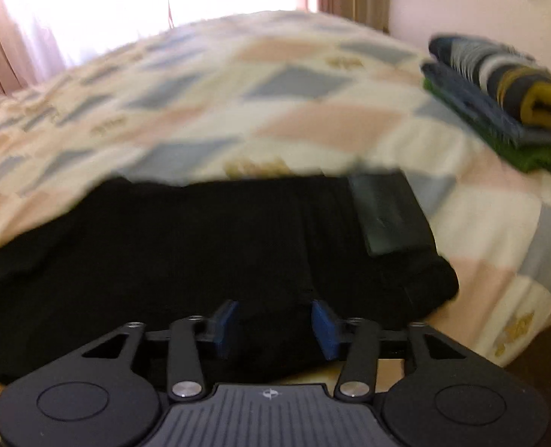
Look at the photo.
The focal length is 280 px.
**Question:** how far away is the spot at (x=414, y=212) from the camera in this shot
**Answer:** 21 centimetres

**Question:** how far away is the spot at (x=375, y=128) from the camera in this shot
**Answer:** 35 centimetres

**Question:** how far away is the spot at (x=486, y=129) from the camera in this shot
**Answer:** 34 centimetres

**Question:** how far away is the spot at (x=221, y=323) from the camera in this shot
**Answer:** 9 centimetres

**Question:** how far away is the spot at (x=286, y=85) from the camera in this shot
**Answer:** 44 centimetres

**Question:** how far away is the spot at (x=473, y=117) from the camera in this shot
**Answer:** 35 centimetres

